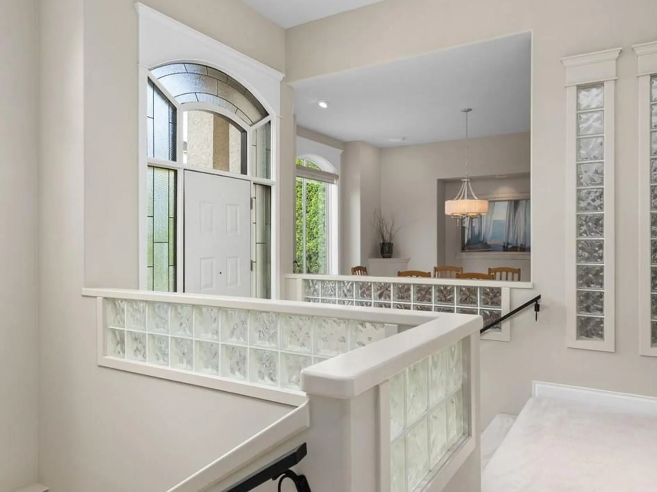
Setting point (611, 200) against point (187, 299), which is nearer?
point (187, 299)

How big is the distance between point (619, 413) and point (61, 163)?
13.9 ft

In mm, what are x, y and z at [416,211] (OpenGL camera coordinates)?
(1555, 625, -9801)

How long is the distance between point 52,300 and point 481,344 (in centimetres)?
305

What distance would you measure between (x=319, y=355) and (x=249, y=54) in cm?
343

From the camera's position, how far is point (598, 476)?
9.32ft

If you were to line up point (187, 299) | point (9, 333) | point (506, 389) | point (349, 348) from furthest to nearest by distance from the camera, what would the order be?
point (506, 389) > point (9, 333) > point (187, 299) > point (349, 348)

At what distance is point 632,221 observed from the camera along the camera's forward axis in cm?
394

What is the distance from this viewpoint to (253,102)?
16.7 feet

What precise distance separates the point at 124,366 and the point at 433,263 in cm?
716

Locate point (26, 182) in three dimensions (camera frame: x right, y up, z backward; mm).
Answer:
(-2150, 449, -3615)

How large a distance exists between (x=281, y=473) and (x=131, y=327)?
237 cm

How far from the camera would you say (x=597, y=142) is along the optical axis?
406 cm

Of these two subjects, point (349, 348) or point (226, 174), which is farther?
point (226, 174)

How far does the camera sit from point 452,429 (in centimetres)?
199

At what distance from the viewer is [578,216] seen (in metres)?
4.11

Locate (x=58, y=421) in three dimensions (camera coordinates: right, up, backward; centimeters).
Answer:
(-190, -124, -357)

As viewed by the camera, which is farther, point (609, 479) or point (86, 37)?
point (86, 37)

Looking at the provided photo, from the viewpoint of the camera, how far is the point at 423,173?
9757 mm

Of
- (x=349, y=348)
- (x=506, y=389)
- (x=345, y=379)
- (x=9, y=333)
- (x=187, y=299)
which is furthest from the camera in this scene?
(x=506, y=389)

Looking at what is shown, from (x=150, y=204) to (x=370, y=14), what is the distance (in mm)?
2806

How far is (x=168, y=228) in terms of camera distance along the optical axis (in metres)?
4.14

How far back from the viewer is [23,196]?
11.8ft
